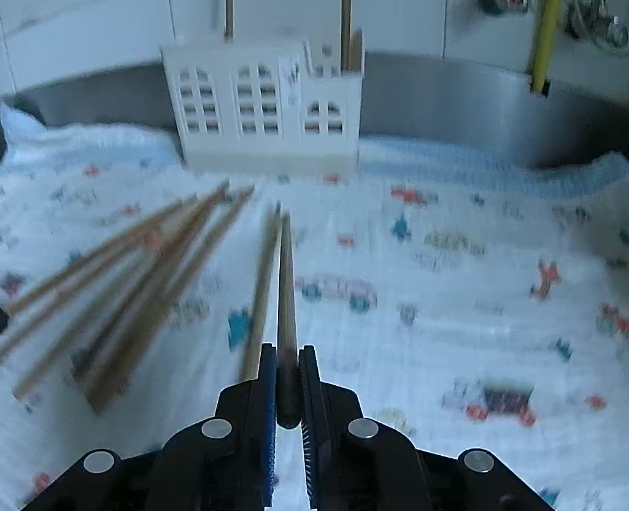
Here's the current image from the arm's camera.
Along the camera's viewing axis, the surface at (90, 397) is 0.18 meters out.
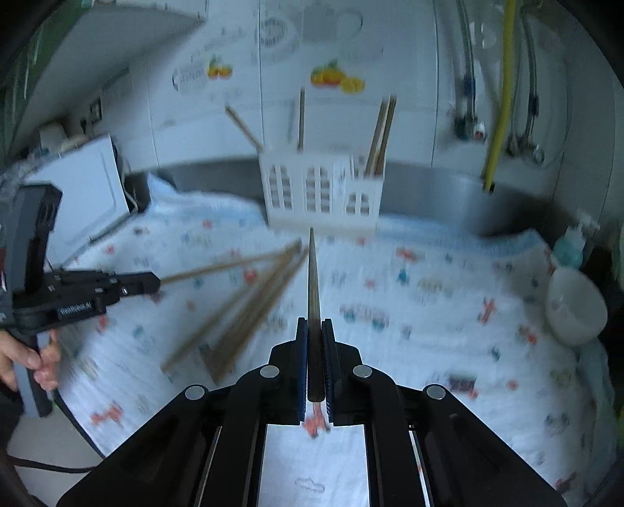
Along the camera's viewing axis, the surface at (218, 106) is 0.40 meters out.
